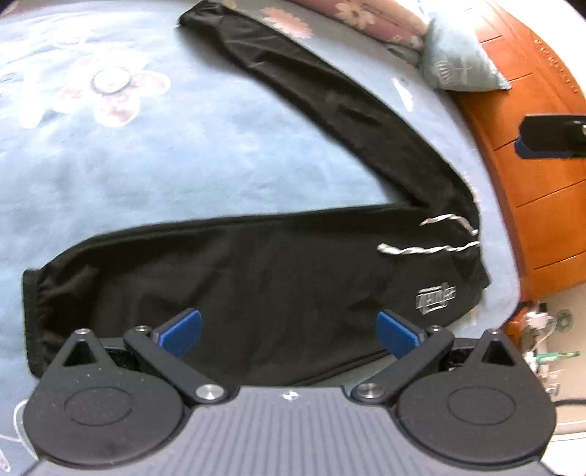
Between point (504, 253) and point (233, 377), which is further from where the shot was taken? point (504, 253)
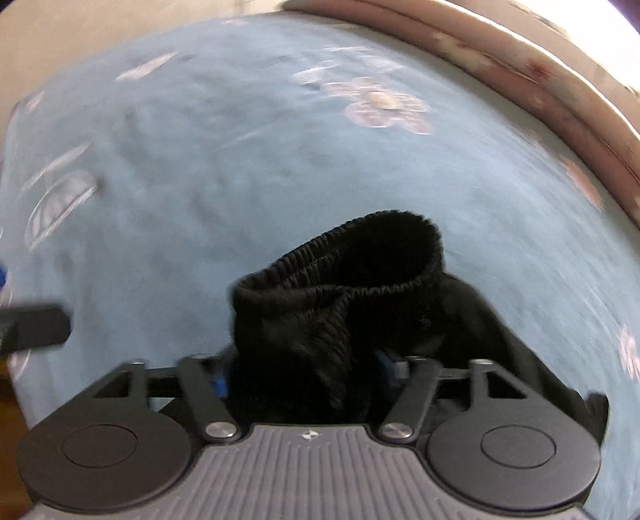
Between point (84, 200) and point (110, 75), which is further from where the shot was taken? point (110, 75)
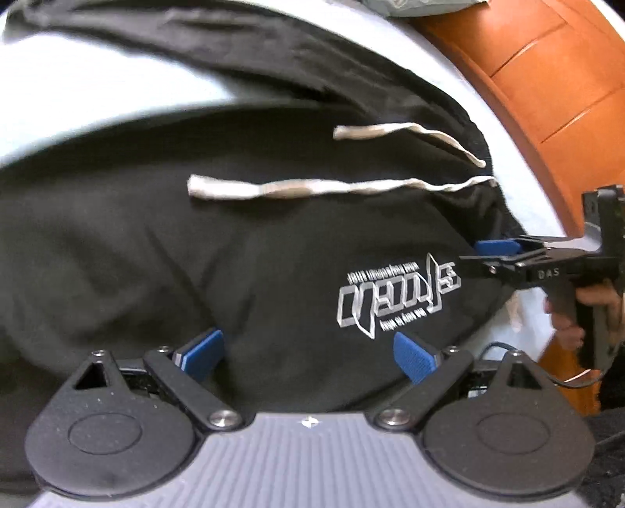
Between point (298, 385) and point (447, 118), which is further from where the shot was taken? point (447, 118)
